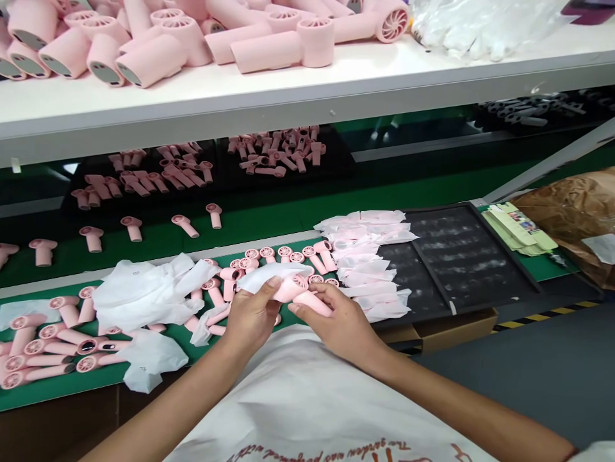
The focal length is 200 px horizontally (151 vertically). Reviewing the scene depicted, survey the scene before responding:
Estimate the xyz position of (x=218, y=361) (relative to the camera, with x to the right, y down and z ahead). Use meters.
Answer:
(-0.105, 0.205, 0.240)

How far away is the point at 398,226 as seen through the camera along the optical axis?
25.11 inches

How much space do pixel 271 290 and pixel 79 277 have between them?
78.5 cm

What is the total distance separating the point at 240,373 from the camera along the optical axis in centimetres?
26.0

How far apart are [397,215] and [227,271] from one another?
0.574m

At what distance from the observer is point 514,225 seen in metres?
0.644

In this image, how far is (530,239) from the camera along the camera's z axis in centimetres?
61.4

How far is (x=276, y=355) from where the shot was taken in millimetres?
290

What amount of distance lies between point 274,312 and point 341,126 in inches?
42.09

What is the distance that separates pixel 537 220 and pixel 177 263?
117.4 cm

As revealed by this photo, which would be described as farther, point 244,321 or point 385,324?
point 385,324

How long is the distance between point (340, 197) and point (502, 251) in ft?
1.924

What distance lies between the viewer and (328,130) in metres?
0.932

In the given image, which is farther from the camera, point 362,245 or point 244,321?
point 362,245

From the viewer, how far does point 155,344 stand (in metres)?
0.503

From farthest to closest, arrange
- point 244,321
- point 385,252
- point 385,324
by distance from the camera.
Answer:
point 385,252
point 385,324
point 244,321

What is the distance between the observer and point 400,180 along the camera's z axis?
821mm

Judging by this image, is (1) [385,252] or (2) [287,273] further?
(1) [385,252]

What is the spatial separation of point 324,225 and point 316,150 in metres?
0.437

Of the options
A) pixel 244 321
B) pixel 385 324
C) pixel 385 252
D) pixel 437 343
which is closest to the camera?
pixel 244 321

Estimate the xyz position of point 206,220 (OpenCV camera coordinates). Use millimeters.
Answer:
(-344, -47, 687)

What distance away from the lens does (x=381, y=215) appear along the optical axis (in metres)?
0.657

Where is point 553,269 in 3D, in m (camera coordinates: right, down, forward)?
(0.789, 0.164, 0.631)
